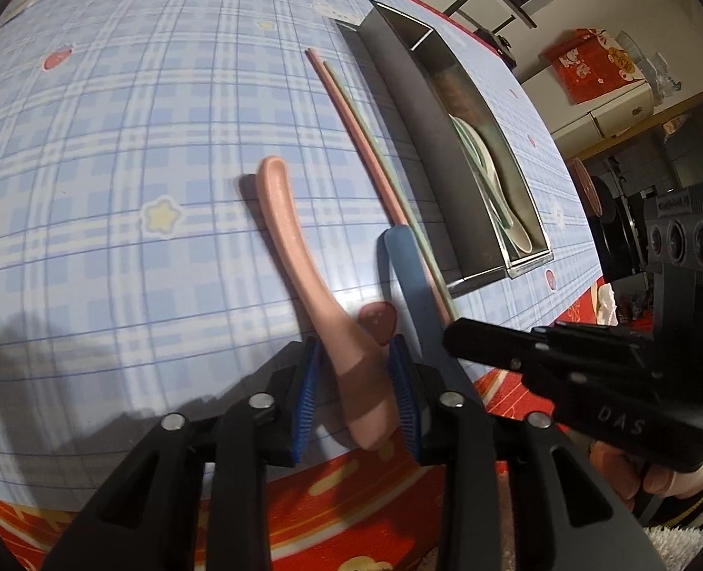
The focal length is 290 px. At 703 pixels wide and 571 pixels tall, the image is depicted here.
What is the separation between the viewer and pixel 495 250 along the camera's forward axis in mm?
156

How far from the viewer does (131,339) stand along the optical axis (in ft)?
0.290

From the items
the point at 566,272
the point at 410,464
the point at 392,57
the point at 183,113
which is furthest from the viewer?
the point at 566,272

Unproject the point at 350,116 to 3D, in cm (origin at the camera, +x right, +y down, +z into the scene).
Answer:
(-0.1, -10.7, 16.5)

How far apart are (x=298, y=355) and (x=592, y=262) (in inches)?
22.25

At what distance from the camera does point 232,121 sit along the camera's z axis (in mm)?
128

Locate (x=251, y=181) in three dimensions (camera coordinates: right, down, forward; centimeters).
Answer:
(-4.8, -4.9, 12.8)

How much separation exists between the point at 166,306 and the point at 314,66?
0.610 feet

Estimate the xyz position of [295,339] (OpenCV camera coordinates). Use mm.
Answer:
(-24, 23, 123)

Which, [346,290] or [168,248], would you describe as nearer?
[168,248]

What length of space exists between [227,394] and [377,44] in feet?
0.909

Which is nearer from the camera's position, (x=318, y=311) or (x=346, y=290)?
(x=318, y=311)

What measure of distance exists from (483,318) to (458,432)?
5.74 inches

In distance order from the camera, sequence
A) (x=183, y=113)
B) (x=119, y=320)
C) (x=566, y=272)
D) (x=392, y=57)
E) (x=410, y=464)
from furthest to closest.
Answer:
(x=566, y=272), (x=392, y=57), (x=410, y=464), (x=183, y=113), (x=119, y=320)

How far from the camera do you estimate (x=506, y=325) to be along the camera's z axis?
0.676 feet

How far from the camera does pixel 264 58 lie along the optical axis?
148 millimetres

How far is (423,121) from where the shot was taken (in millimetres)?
180

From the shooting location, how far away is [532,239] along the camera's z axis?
21.0 cm

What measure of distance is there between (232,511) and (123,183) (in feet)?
0.427

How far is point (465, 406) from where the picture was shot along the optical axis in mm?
72

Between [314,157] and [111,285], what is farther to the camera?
[314,157]

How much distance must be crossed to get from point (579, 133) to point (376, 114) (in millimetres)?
1905

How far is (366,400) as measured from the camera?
11.4cm
